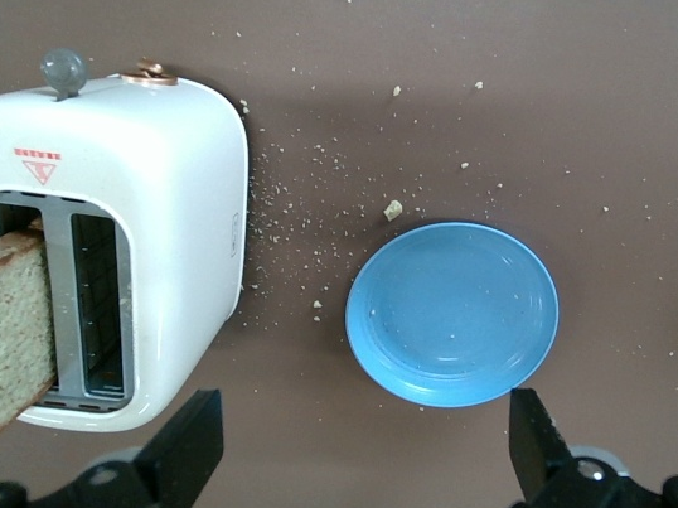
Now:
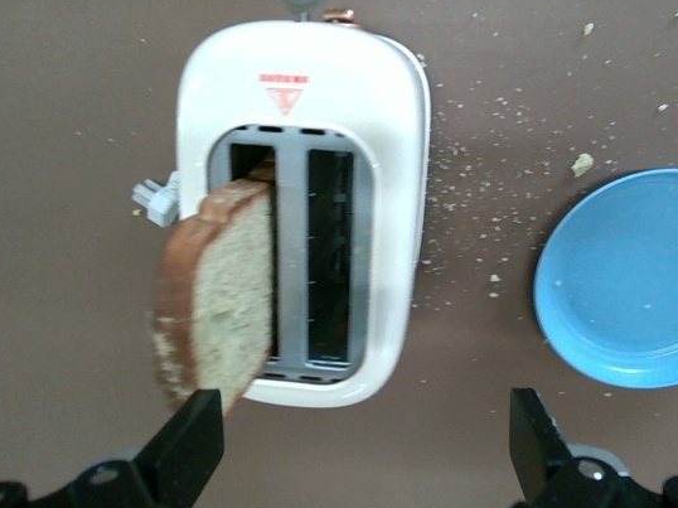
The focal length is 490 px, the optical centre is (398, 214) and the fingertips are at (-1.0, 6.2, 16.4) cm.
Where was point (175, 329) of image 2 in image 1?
out of view
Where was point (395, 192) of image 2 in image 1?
[150, 255]
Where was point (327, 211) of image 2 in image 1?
[109, 261]
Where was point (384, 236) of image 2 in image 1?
[142, 292]
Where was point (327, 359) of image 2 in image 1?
[107, 389]
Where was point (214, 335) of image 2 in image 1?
out of view
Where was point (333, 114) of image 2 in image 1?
[86, 187]
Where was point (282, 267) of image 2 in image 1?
[56, 312]
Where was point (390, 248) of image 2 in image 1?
[149, 302]
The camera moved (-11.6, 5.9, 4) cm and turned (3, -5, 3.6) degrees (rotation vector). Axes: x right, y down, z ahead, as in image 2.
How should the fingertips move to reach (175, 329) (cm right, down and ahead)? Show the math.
In image 1: out of view, so can't triangulate
Depth by eye ≈ 19.8 cm
Right of the camera = (x - centre x) * depth / focal length = (175 - 398) * 19.8 / 490 = -9.0 cm
Down from the camera = (y - centre y) * depth / focal length = (329 - 214) * 19.8 / 490 = 4.6 cm
From the fingertips = (right, down, depth) - fingertips = (-9.0, 4.6, 19.8) - (-1.0, 6.2, 16.4) = (-8.0, -1.6, 3.4) cm
Between the fingers? no
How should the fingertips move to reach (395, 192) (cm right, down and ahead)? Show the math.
In image 1: (150, 255)
Lens distortion: small
Without the rotation = (150, 255) rotated by (-3, 5, -3.6) degrees = (204, 293)
Disparity in x = 204 - 395 = -191 px
Pixels from centre = 204 - 398 = -194 px
Depth = (focal length * move right - pixels from centre * move ahead) / disparity = (490 * (-11.6) - (-194) * 4) / (-191) = (-5684 - (-776)) / (-191) = -4908 / (-191) = 25.7 cm
Right of the camera = (x - centre x) * depth / focal length = (395 - 398) * 25.7 / 490 = -0.2 cm
Down from the camera = (y - centre y) * depth / focal length = (192 - 214) * 25.7 / 490 = -1.2 cm
From the fingertips = (right, down, depth) - fingertips = (-0.2, -1.2, 25.7) - (-1.0, 6.2, 16.4) = (0.8, -7.4, 9.3) cm
Between the fingers? no
